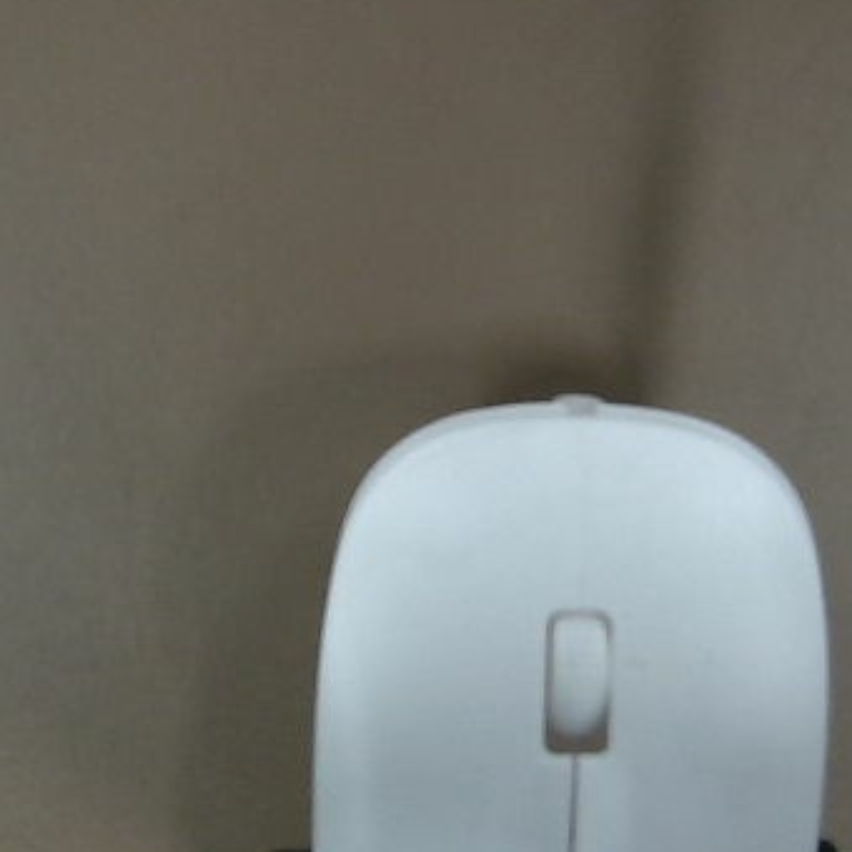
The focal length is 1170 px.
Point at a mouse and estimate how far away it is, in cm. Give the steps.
Location: (575, 652)
Edges: (316, 740), (825, 740)
Size in pixels = 825 - 316 = 509 px
Physical size ≈ 5.8 cm
Depth = focal length * physical size / size in pixels = 1170 * 5.8 / 509 = 13.3 cm
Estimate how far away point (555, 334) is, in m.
0.146
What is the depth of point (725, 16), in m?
0.134
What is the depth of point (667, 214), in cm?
14.2
